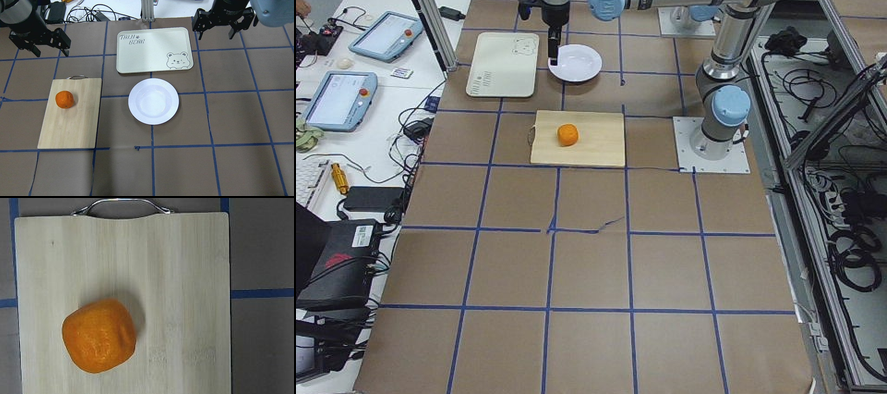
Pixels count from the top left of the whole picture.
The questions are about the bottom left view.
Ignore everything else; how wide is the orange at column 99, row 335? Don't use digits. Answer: seven centimetres
